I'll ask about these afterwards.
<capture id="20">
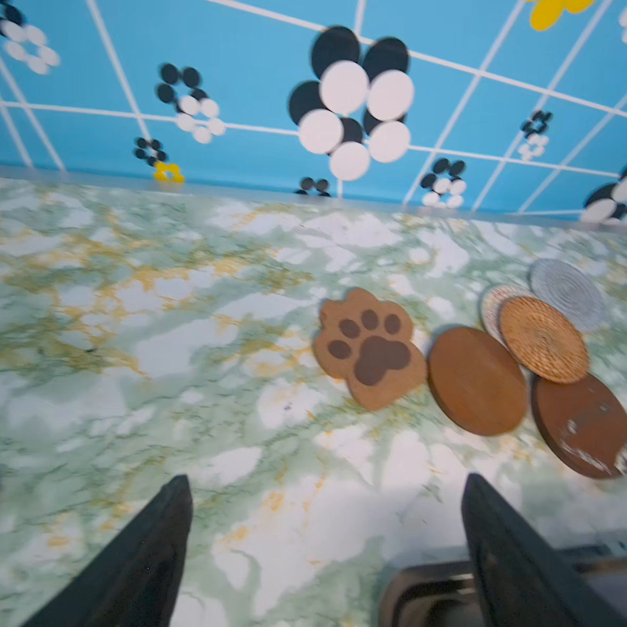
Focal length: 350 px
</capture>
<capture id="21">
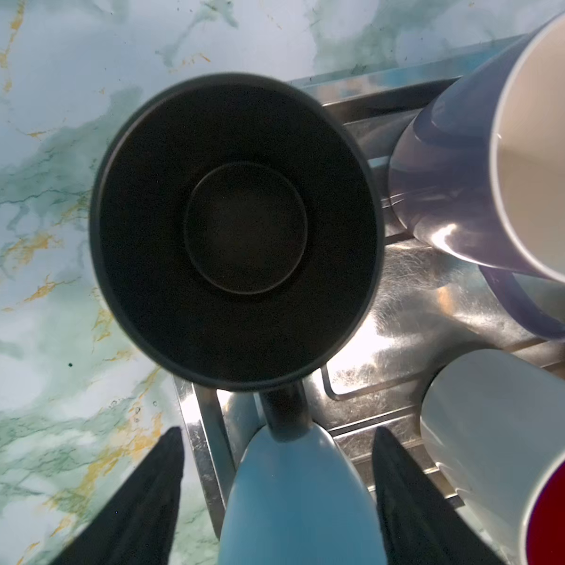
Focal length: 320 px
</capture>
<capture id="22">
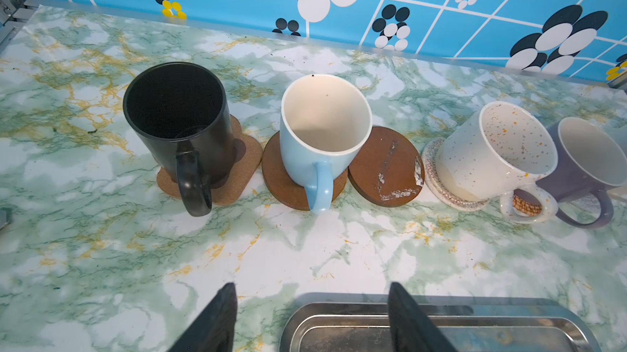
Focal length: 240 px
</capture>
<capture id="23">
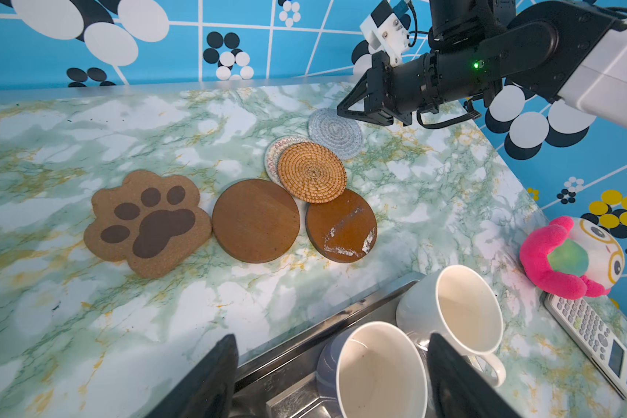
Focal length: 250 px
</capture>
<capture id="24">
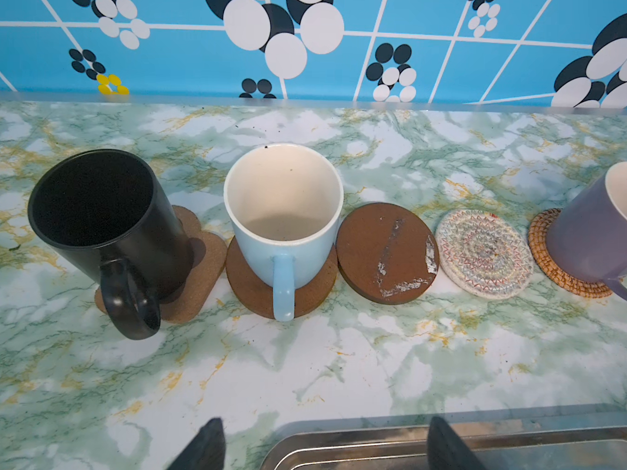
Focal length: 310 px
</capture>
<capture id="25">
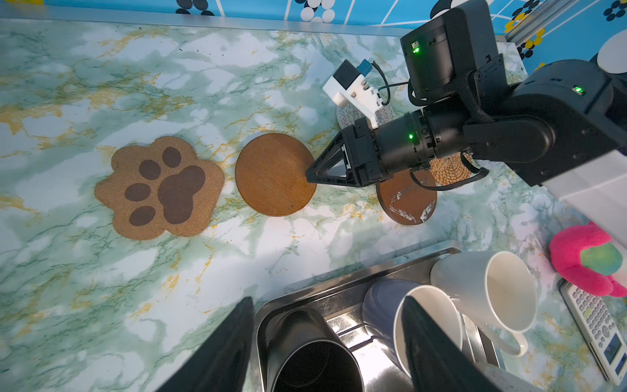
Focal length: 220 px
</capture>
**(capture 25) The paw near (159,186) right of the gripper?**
no

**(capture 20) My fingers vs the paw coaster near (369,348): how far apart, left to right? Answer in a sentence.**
That's 0.050 metres to the right.

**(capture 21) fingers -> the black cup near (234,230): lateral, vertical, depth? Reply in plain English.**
0.020 metres to the left, 0.026 metres up and 0.099 metres forward to reach the black cup near (234,230).

